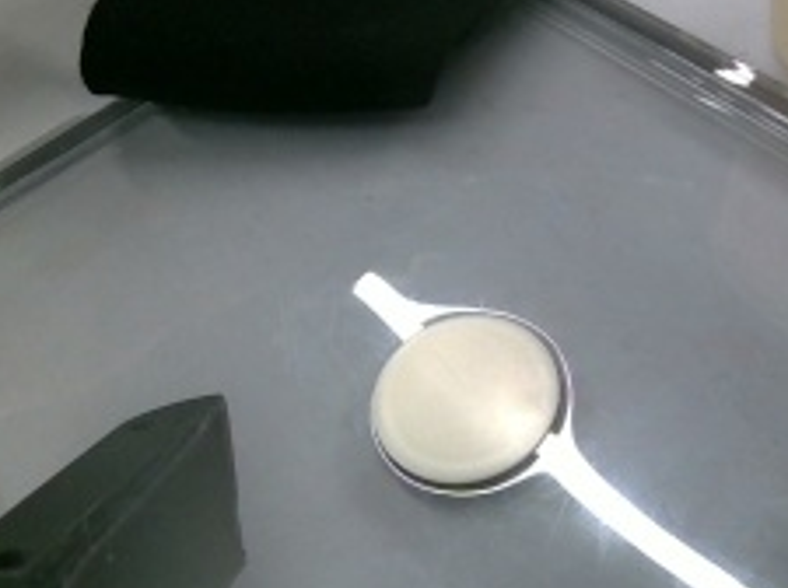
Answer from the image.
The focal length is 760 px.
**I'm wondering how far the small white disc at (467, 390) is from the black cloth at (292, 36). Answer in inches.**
4.7 inches

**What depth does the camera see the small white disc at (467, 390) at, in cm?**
14.2 centimeters

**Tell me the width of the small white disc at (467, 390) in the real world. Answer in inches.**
1.4 inches

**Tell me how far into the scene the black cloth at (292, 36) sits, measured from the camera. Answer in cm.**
19.9 centimeters

